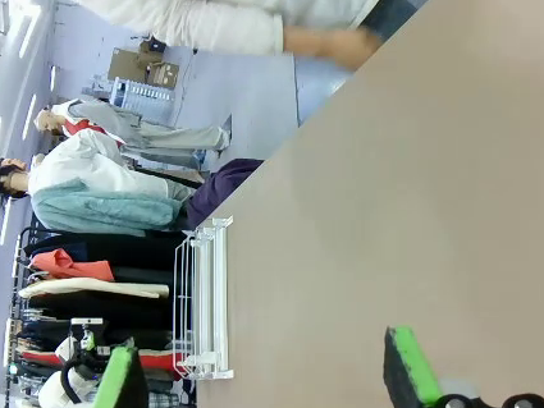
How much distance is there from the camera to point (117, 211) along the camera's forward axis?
230.2 centimetres

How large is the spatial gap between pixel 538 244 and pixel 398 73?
31.8 cm

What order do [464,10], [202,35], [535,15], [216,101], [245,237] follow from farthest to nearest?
[216,101] > [245,237] > [202,35] > [464,10] > [535,15]

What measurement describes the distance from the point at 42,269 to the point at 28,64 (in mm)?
4100

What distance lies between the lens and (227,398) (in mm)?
977

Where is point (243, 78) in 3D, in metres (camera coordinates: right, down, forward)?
(-0.240, -1.064, 3.837)

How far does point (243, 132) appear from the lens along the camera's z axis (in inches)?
143.55

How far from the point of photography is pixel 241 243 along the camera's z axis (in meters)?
1.031

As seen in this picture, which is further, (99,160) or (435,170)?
(99,160)

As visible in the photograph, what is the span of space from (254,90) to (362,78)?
301.2 centimetres

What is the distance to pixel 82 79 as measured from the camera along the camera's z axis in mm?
5700

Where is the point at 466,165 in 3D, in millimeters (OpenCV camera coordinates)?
(212, -41, 474)

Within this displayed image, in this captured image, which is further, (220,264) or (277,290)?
(220,264)

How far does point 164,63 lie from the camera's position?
5.556 meters

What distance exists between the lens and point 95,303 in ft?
6.394

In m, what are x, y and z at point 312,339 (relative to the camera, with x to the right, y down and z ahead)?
(0.064, 0.212, 0.703)

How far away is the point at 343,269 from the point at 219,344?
49.1 cm

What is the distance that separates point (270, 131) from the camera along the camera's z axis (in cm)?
319.7

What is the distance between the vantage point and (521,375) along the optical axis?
368 millimetres

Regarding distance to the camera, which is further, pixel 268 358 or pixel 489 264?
pixel 268 358

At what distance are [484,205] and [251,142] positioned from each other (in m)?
3.079

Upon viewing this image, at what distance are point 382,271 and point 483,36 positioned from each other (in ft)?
1.038

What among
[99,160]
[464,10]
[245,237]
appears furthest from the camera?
[99,160]
